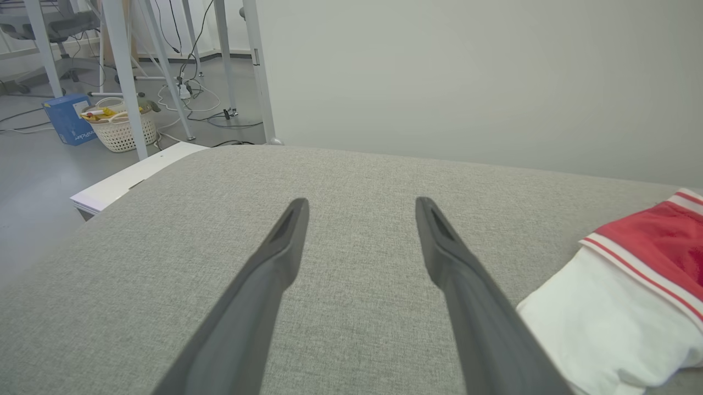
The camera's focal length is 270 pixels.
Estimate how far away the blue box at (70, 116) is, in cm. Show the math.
True span: about 21.6 cm
Edges: (64, 95), (79, 144)
Span in pixels = sqrt((79 - 64)^2 + (144 - 95)^2) = 51 px
Distance from the camera = focal length * true span / span in pixels = 270 * 21.6 / 51 = 114.4 cm
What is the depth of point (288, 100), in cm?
63.0
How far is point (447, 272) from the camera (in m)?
0.076
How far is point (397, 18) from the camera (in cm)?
48.3
